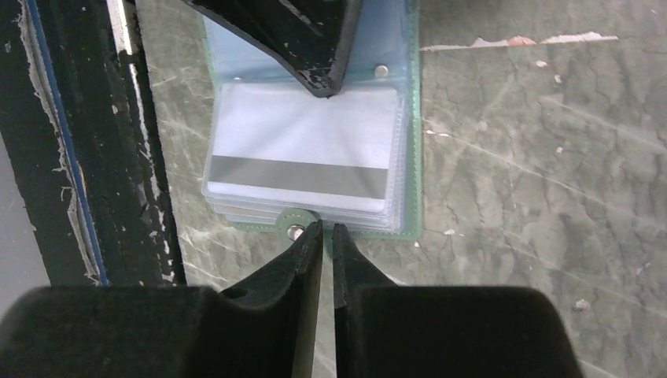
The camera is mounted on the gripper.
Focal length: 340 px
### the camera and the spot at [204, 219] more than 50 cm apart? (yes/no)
No

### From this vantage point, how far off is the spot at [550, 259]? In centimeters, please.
15.6 cm

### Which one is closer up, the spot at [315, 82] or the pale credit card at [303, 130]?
The spot at [315, 82]

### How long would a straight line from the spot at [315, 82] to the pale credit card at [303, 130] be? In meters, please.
0.031 m

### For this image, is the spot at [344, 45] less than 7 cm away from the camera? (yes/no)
No

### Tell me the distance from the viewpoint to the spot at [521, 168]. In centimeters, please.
14.8 cm

